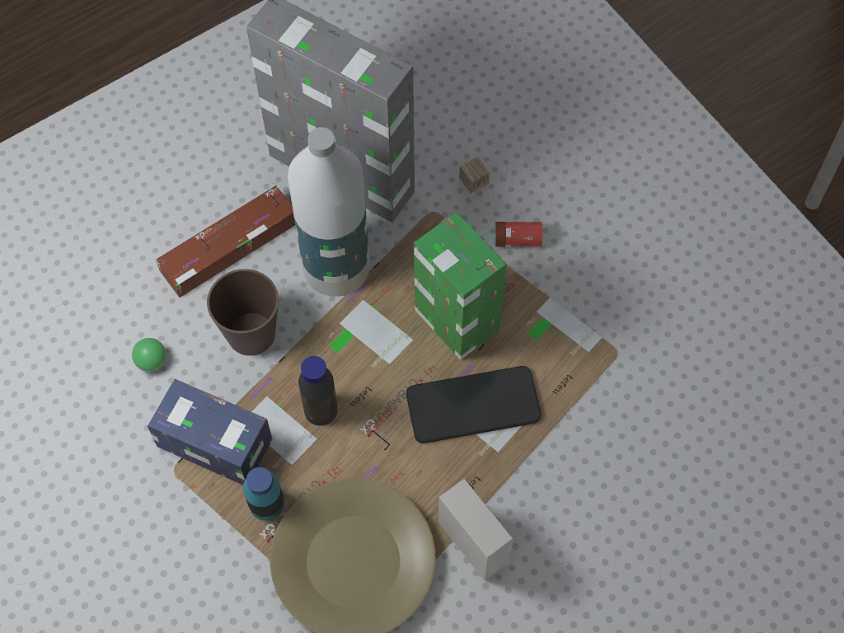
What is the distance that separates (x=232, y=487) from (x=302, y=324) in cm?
23.5

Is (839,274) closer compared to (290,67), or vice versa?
(290,67)

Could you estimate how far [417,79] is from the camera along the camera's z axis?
2.04 metres

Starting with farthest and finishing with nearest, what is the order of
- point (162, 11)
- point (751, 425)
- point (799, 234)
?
point (162, 11), point (799, 234), point (751, 425)

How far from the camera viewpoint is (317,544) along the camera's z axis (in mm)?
1748

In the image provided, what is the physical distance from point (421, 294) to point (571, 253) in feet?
0.75

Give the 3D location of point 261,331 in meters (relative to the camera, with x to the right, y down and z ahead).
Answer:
(-0.196, 0.019, 1.785)

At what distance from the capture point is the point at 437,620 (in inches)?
67.44

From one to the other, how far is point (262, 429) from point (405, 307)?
10.48 inches

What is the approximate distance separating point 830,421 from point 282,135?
31.16 inches

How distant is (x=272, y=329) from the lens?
181.6 cm

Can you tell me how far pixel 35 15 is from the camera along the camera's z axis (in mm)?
3098

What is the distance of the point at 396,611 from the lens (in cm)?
170.2

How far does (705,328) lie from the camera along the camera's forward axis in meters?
1.88

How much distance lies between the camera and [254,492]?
169.3 cm

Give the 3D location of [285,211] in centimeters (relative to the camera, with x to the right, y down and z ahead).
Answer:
(-17.9, -13.8, 191.1)

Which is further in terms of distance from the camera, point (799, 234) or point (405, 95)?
point (799, 234)
